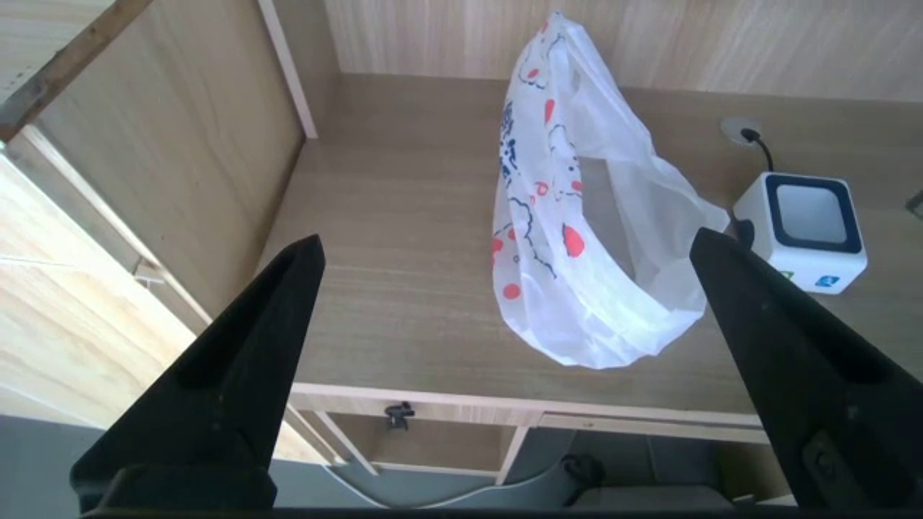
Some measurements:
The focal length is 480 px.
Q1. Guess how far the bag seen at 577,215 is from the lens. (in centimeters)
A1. Roughly 37.8 centimeters from the viewpoint.

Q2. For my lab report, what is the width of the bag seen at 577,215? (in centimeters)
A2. Something like 27.0 centimeters.

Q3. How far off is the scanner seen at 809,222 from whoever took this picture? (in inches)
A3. Roughly 18.7 inches from the viewpoint.

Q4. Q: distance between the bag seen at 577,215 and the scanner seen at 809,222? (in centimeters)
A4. I'd say 27.5 centimeters.

